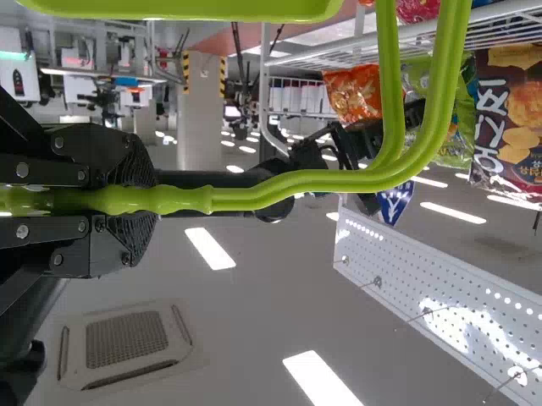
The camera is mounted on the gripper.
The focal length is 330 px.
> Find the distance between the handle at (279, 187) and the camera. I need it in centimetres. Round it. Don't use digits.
sixteen centimetres
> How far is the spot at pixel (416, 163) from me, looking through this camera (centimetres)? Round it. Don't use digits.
fourteen centimetres
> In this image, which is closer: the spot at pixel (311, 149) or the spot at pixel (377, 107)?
the spot at pixel (311, 149)
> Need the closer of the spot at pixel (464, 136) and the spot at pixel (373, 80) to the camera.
the spot at pixel (464, 136)
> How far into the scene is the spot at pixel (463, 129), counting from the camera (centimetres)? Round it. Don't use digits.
fifty-seven centimetres
